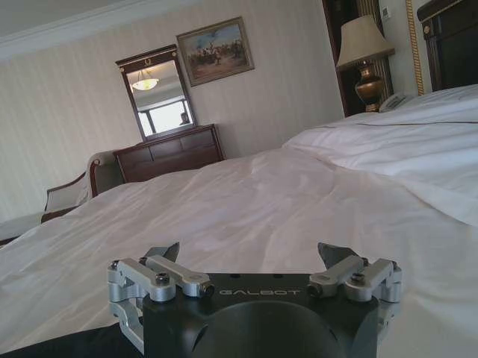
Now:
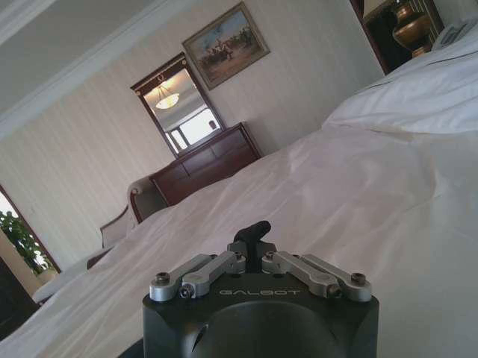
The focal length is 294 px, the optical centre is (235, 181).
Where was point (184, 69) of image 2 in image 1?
[173, 61]
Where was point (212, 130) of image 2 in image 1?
[184, 123]
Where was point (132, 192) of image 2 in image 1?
[94, 162]
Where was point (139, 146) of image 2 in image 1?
[109, 120]
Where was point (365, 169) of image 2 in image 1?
[300, 180]
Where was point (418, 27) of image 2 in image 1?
[374, 88]
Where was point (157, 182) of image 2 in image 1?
[120, 159]
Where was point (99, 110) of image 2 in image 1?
[77, 74]
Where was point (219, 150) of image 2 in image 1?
[187, 144]
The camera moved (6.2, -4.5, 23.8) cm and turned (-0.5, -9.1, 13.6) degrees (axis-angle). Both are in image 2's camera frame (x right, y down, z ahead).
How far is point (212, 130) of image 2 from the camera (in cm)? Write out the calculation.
In image 1: (184, 123)
Lens distortion: small
Without the rotation = (184, 123) rotated by (0.5, 9.1, -13.6) degrees = (218, 129)
Shift in x = 218 - 212 = 6 px, too small to triangulate
Estimated depth: about 341.8 cm
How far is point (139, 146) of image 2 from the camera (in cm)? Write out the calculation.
In image 1: (109, 120)
Lens distortion: small
Without the rotation = (109, 120) rotated by (0.5, 9.1, -13.6) degrees = (150, 145)
Shift in x = 150 - 139 = 11 px
Pixels from centre = 150 - 235 = -85 px
Depth = (focal length * move right - pixels from centre * move ahead) / shift = (294 * 6.2 - (-85) * 23.8) / 11 = (1822.8 - (-2023)) / 11 = 3845.8 / 11 = 349.6 cm
